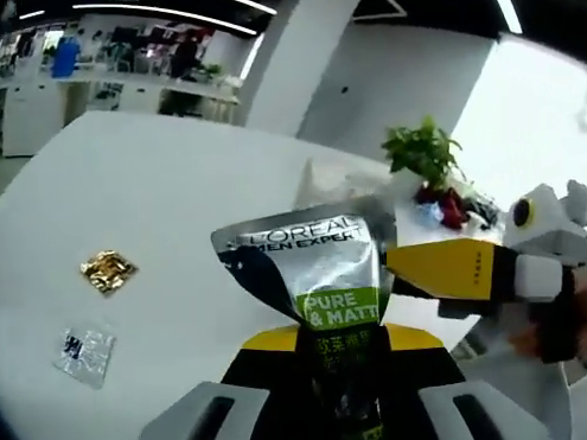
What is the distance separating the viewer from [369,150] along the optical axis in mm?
2799

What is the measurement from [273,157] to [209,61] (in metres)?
5.454

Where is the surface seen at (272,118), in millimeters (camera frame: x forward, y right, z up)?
(2764, -279, 1180)

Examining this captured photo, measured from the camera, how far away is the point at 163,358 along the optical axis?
0.636 ft

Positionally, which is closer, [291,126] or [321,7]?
[321,7]

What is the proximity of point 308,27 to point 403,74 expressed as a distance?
1.227 metres

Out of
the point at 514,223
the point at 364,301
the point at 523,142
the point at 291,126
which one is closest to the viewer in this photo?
the point at 364,301

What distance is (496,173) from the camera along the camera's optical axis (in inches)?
66.04

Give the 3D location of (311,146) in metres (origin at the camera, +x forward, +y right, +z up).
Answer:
(1.303, 0.088, 0.392)

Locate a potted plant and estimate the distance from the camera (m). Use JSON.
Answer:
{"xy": [422, 150], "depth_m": 0.919}

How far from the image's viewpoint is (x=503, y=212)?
153.0 cm

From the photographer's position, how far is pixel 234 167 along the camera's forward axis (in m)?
0.666

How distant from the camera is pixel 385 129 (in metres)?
2.610

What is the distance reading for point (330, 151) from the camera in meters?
1.368

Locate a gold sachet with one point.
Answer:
(109, 272)

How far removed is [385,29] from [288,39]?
4.801 ft

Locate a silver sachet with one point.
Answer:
[85,354]

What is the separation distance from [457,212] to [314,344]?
1003 millimetres

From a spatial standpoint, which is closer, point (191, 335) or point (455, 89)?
point (191, 335)

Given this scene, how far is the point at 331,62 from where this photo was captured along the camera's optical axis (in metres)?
3.263

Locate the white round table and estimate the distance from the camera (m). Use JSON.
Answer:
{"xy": [168, 189], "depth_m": 0.459}
